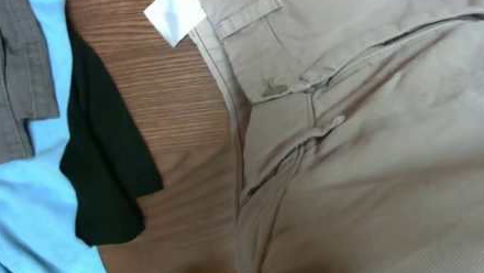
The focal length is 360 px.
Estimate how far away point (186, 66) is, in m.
0.30
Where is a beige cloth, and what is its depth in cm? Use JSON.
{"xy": [432, 79], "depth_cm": 23.6}
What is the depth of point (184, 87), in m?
0.30
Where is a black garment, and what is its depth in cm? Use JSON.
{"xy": [107, 166], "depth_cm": 29.0}
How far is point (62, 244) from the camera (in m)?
0.31
